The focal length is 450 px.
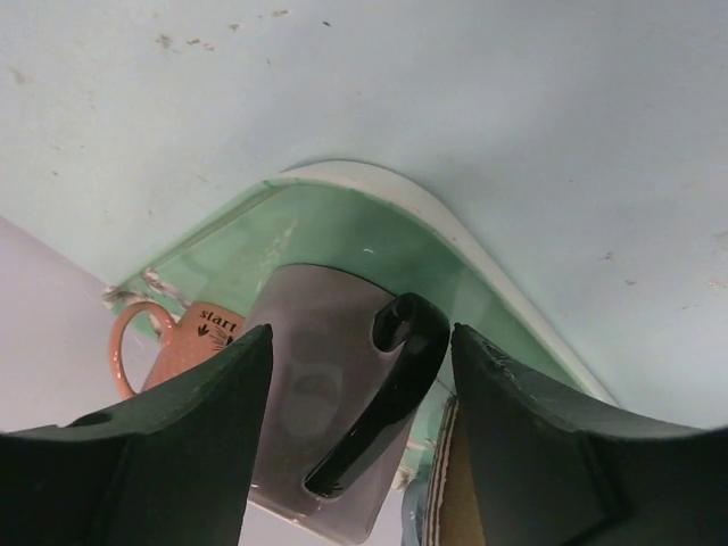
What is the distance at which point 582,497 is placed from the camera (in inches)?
2.32

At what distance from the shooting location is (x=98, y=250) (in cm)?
28.9

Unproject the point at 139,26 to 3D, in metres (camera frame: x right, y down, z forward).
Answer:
(-0.063, -0.069, 0.122)

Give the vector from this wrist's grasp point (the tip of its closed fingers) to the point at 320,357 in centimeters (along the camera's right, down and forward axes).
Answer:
(-1.5, 1.1, 0.6)

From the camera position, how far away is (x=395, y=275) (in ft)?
0.550

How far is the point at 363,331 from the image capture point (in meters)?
0.162

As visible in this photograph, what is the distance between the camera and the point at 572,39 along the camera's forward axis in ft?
0.273

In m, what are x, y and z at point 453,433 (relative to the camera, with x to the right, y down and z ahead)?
(0.043, 0.079, 0.222)

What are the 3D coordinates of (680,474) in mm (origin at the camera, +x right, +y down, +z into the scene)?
(31, 20, 44)

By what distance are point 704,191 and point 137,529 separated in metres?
0.128

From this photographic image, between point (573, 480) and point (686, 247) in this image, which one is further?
point (686, 247)

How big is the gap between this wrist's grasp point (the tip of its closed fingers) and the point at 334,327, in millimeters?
16

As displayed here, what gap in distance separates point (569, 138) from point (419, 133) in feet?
0.118

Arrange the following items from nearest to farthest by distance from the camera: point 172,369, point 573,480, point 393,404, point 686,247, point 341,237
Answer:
1. point 573,480
2. point 686,247
3. point 393,404
4. point 341,237
5. point 172,369

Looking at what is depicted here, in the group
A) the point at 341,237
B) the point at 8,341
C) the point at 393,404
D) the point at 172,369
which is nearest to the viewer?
the point at 393,404

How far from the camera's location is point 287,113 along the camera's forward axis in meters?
0.126

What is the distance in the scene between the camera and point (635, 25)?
78mm

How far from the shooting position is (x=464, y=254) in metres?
0.133

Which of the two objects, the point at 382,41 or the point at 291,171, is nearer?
the point at 382,41

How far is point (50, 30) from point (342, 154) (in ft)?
0.328

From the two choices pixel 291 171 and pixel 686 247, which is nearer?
pixel 686 247

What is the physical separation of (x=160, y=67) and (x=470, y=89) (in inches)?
3.64

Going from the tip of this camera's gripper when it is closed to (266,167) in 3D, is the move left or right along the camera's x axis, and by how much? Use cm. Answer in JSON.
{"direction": "left", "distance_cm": 3.2}

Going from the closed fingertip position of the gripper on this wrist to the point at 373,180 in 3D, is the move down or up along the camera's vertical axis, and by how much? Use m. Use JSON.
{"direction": "up", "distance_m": 0.044}

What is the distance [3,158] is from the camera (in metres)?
0.229

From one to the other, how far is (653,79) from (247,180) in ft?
0.406

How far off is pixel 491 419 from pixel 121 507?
7.3cm
